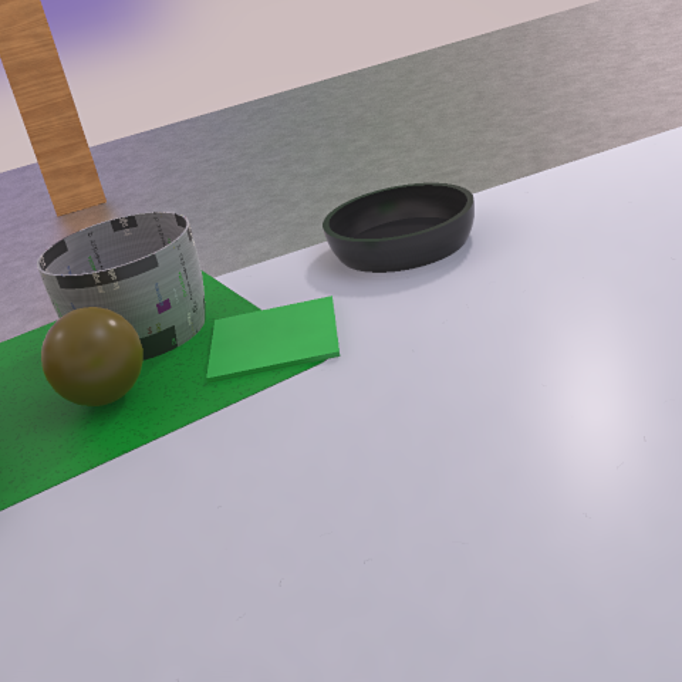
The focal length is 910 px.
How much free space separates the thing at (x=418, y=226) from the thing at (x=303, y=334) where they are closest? roughly 0.041 m
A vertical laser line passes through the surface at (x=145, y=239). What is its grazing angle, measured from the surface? roughly 2°
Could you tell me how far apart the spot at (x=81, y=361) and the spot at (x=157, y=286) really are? roughly 0.080 m
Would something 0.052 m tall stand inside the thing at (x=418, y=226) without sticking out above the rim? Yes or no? no
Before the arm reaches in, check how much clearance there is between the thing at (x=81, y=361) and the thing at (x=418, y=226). roughly 0.165 m
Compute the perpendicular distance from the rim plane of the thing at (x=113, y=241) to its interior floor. roughly 0.066 m
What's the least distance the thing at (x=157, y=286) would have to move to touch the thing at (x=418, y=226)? roughly 0.095 m
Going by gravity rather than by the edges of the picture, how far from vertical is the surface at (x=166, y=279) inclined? roughly 2°
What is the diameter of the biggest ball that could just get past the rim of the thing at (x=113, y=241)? roughly 0.100 m
